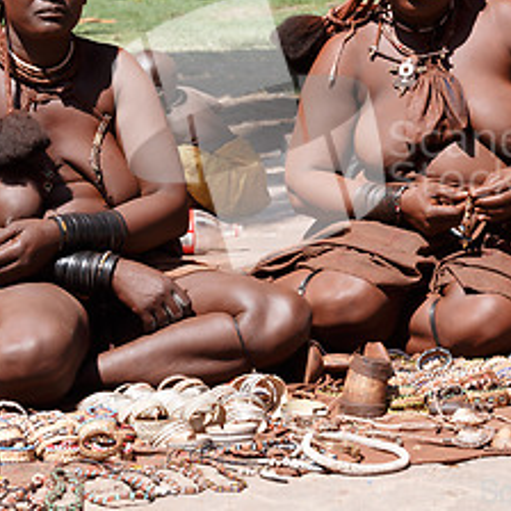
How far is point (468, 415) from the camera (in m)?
4.332
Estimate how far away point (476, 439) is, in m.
4.191
